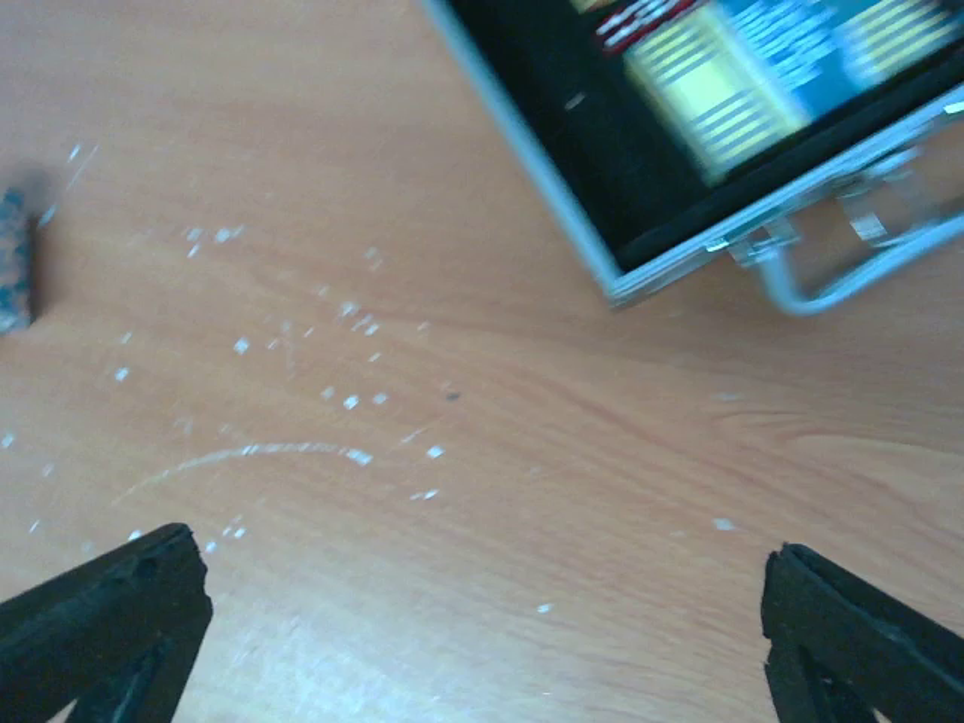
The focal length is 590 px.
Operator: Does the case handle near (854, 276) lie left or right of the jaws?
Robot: right
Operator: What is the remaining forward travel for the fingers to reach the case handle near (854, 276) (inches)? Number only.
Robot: 5.5
